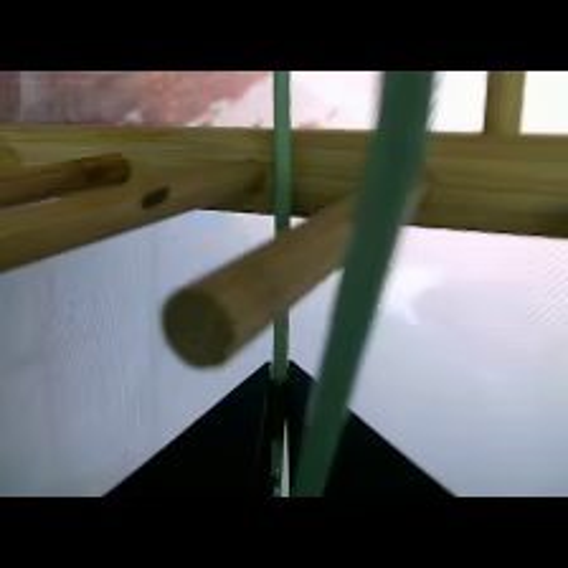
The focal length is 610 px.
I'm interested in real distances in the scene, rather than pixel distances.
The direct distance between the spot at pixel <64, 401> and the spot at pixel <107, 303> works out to 6.6 cm.
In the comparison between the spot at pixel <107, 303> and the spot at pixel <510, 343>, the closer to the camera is the spot at pixel <510, 343>.
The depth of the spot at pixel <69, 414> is 31.1 cm.
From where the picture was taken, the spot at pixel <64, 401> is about 31.0 cm away.
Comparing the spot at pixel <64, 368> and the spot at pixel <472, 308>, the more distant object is the spot at pixel <64, 368>.
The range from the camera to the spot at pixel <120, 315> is 28.0 cm.
